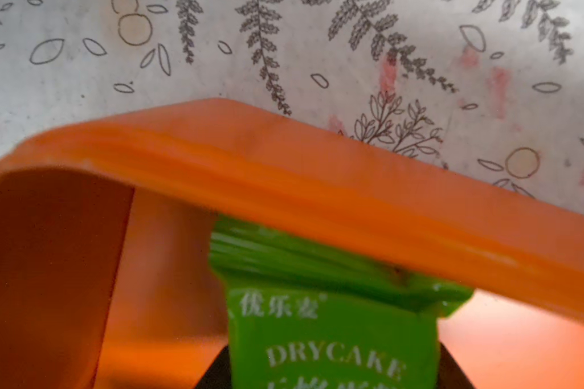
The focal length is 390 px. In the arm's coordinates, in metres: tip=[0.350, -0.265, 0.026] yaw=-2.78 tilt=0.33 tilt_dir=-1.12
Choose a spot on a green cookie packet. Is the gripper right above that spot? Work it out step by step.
Green cookie packet: at (334, 388)
Where the gripper would land: (325, 358)
Error right in the image ≈ 0.002 m
Error up in the image ≈ 0.012 m, after correcting for the viewing angle (in raw pixels, the point is below the landing spot)
Image right, in the arm's axes = (cos(yaw), sin(yaw)) = (cos(-2.78), sin(-2.78)) = (-0.935, -0.354)
Image up, in the arm's axes = (-sin(yaw), cos(yaw)) = (0.354, -0.935)
Move = error right × image right + error up × image up = 0.002 × (-0.935, -0.354) + 0.012 × (0.354, -0.935) = (0.002, -0.012) m
Goal = tip + move = (0.350, -0.265) + (0.002, -0.012) = (0.352, -0.277) m
Length of the move = √(0.002² + (-0.012)²) = 0.012 m
Lined up (within 0.02 m)? 0.012 < 0.02, so yes
